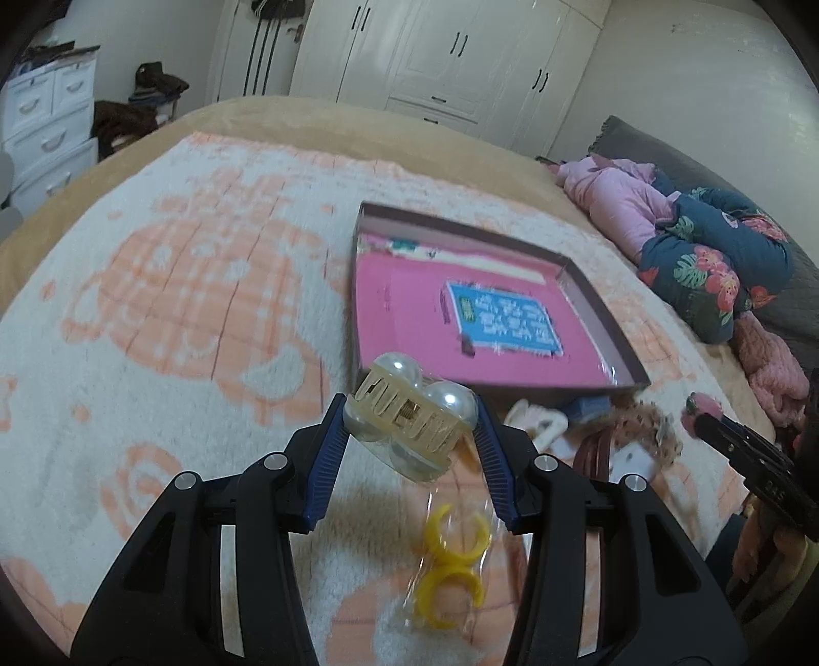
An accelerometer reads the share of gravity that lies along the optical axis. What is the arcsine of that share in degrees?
43

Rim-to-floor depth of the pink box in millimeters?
30

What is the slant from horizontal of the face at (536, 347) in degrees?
5

